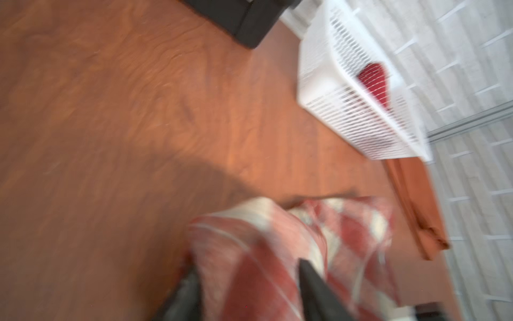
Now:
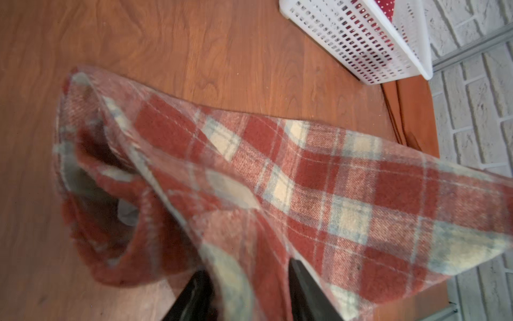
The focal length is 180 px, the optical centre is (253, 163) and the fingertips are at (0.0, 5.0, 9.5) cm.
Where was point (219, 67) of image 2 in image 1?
[252, 153]
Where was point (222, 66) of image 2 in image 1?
[255, 152]
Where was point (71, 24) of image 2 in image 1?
[144, 126]
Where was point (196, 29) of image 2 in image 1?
[235, 123]
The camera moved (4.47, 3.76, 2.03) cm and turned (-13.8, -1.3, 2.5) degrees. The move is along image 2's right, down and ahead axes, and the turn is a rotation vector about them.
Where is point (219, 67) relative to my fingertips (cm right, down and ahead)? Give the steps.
Same point in image 1: (252, 153)
Lens distortion: small, but non-square pixels can throw off triangulation
Depth by eye: about 22.1 cm
Right of the camera: about -4.2 cm
Down from the camera: about -11.2 cm
Offset = (right, down, depth) - fingertips = (-4.2, -11.2, 22.1) - (0.0, 5.0, 9.5) = (-4.2, -16.2, 12.6) cm
Between the fingers? no
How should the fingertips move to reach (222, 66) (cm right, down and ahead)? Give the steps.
Same point in image 1: (255, 152)
Lens distortion: small, but non-square pixels can throw off triangulation
Depth by eye: about 22.4 cm
Right of the camera: about -3.8 cm
Down from the camera: about -11.4 cm
Offset = (right, down, depth) - fingertips = (-3.8, -11.4, 22.4) - (0.0, 5.0, 9.5) = (-3.8, -16.4, 12.9) cm
Between the fingers? no
